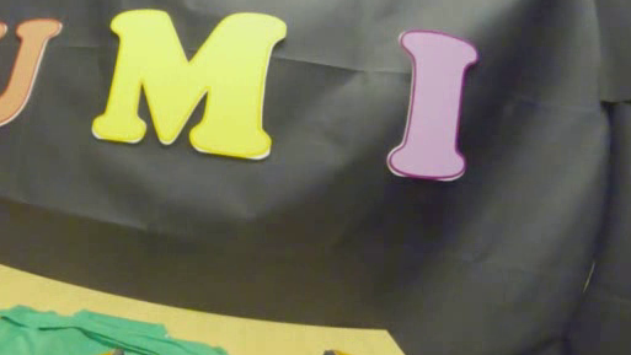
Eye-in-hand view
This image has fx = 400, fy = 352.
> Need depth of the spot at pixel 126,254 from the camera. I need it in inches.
27
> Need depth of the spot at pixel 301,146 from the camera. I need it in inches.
27
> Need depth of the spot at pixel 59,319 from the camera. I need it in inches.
20
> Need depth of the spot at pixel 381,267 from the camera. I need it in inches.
29
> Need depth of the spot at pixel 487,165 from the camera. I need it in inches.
28
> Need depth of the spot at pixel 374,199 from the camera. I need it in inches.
28
